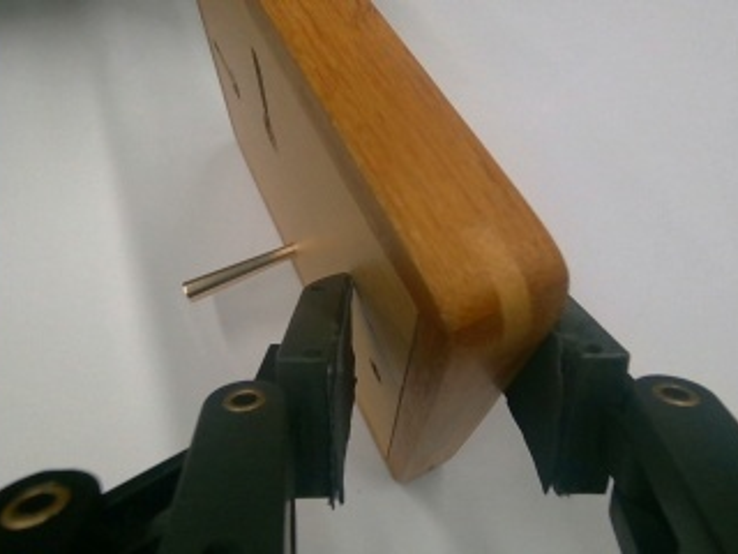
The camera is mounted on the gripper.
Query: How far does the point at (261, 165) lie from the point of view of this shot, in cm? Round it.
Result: 20 centimeters
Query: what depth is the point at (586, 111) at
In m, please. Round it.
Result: 0.27 meters
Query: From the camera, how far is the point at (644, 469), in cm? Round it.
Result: 6 centimeters
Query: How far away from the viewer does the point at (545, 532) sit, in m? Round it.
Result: 0.17 meters
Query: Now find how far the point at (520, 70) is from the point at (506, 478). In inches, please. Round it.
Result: 9 inches
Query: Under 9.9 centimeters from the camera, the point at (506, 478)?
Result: No
